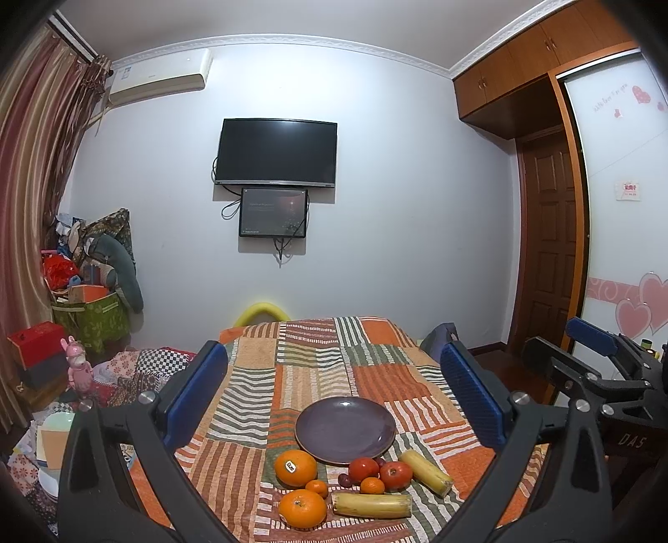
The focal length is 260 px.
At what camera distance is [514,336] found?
6.203ft

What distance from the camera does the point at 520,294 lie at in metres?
1.867

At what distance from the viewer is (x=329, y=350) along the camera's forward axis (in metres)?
0.782

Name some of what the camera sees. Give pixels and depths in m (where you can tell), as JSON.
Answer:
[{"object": "purple plate", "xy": [346, 430], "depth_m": 0.437}, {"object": "green box", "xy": [99, 317]}, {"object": "patchwork-covered table", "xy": [317, 355], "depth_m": 0.753}, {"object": "black TV", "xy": [275, 152], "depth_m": 1.393}]

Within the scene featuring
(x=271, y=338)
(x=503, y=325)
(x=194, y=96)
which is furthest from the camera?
(x=503, y=325)

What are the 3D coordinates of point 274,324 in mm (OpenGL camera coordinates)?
(-213, -192, -866)

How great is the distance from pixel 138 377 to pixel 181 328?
0.768 m

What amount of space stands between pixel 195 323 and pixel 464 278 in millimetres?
1993

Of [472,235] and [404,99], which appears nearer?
[404,99]

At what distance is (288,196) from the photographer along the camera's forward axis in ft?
4.723

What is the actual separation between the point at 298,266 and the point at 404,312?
2.684ft

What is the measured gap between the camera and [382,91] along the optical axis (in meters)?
1.556

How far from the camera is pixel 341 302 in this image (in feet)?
5.447

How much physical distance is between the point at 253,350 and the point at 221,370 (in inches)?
26.34

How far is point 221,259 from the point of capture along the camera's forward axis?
1469mm

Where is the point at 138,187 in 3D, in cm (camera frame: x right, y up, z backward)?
(-131.3, 55.0, -127.8)

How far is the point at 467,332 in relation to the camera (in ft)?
6.366

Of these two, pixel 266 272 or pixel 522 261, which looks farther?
pixel 522 261
